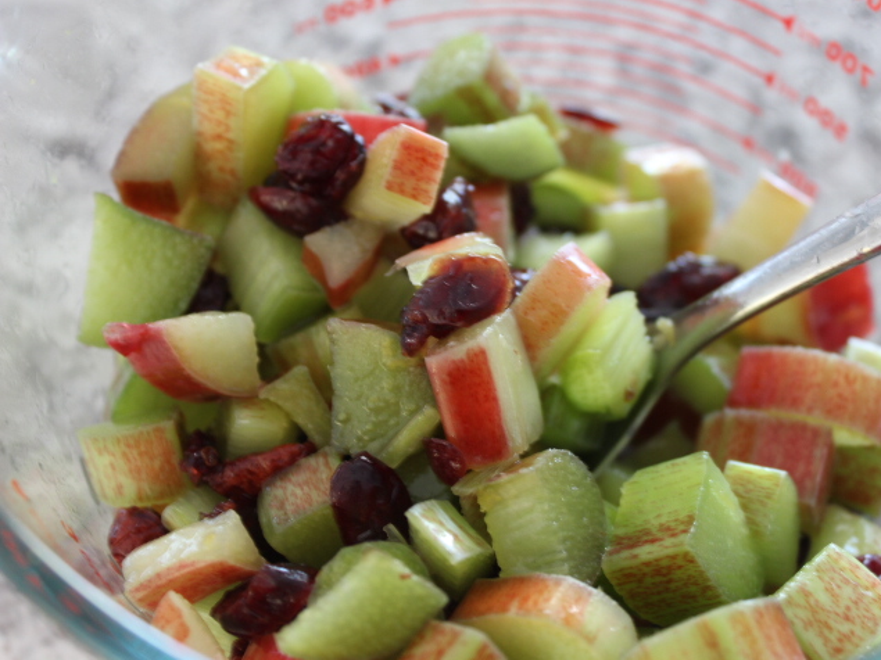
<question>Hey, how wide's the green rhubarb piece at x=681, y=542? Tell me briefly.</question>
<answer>About 0.7 in.</answer>
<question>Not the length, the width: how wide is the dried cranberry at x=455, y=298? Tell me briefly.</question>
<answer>0.3 in</answer>
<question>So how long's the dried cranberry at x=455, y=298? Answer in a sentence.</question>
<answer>I'd say 0.6 in.</answer>
